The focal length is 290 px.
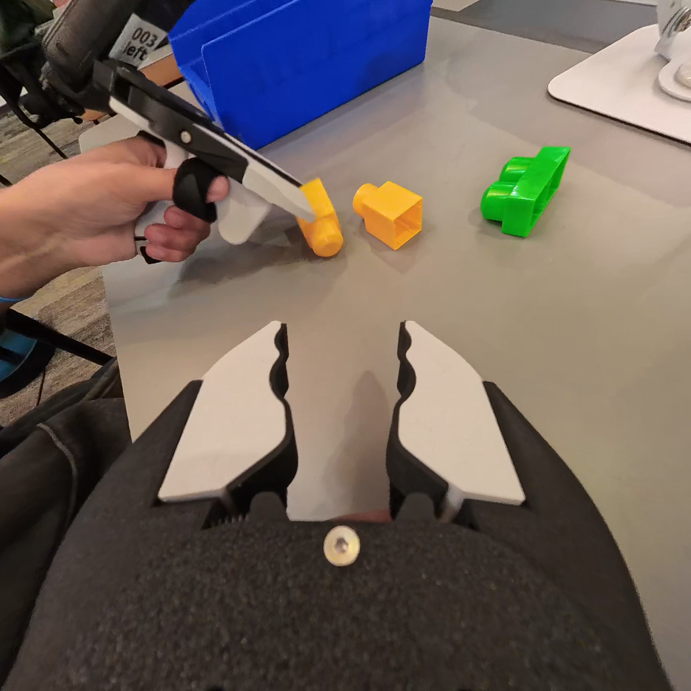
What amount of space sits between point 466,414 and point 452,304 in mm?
146

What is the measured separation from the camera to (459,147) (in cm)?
29.0

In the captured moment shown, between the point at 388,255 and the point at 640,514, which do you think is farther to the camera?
the point at 388,255

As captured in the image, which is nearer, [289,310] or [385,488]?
[385,488]

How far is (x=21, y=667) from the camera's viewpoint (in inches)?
1.57

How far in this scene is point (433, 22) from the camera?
44.1cm

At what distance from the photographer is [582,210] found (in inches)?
8.86

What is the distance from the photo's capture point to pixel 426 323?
0.207 metres

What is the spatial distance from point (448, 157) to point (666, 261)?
0.196 meters

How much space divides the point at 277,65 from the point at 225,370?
376 mm

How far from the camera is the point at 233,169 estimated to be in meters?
0.190

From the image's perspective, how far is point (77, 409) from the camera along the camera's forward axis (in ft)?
1.028

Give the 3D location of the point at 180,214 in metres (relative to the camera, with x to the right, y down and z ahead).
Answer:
(-0.126, -0.100, 0.221)

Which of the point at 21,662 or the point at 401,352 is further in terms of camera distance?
the point at 401,352

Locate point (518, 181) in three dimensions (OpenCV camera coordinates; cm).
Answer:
(12.5, -11.9, 21.1)

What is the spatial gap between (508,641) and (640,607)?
0.083 feet

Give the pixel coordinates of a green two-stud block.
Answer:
[523, 190]

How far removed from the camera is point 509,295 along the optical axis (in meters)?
0.204

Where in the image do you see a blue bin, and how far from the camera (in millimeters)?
(306, 63), 321 millimeters
